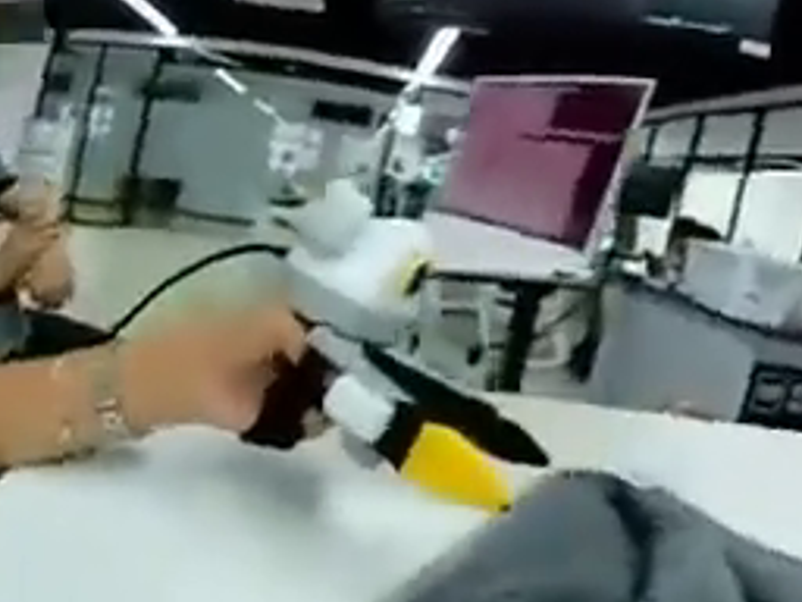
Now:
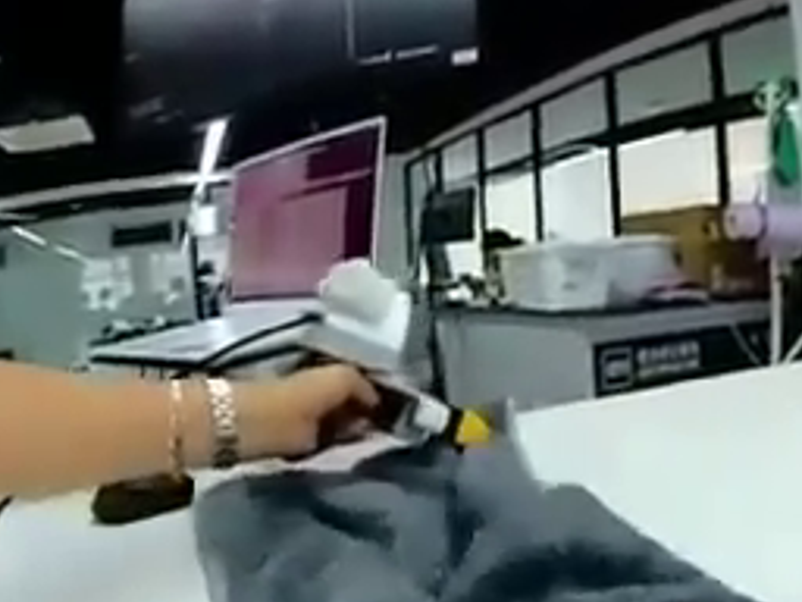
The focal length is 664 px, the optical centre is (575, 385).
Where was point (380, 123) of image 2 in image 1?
[648, 85]
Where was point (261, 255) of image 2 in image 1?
[481, 174]
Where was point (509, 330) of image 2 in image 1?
[676, 320]
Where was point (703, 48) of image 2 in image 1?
out of view
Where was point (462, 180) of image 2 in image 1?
[668, 158]
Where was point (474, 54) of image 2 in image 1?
[766, 49]
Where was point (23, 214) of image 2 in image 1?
[231, 60]
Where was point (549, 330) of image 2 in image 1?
[716, 333]
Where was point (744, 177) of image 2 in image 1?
out of view
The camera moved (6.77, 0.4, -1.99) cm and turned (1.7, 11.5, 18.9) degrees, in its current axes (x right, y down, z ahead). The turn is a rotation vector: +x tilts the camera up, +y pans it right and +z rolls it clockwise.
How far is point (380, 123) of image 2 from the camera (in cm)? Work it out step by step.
Same point in image 1: (648, 85)
Lens distortion: too large to triangulate
Depth by eye: about 75.5 cm
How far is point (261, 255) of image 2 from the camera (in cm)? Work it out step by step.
Same point in image 1: (481, 174)
Lens distortion: too large to triangulate
Depth by eye: about 87.5 cm
